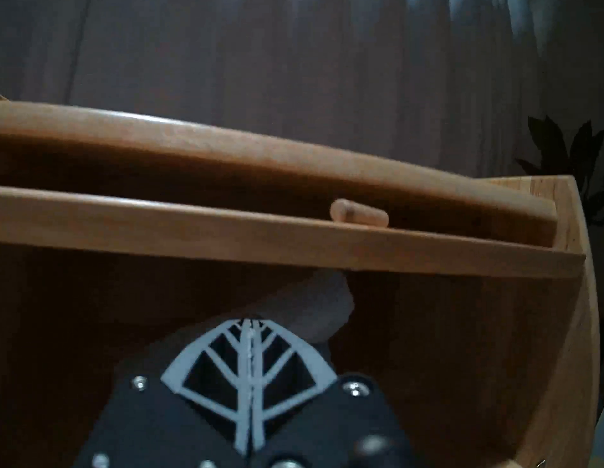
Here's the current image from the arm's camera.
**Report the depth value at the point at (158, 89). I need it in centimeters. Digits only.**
87.3

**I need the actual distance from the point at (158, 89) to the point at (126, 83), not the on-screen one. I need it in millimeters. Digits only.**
98

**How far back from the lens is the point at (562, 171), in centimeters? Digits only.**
100.9

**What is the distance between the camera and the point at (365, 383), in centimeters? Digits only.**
7.9

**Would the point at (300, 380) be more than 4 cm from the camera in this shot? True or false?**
True.

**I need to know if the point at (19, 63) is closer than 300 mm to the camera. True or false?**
False.

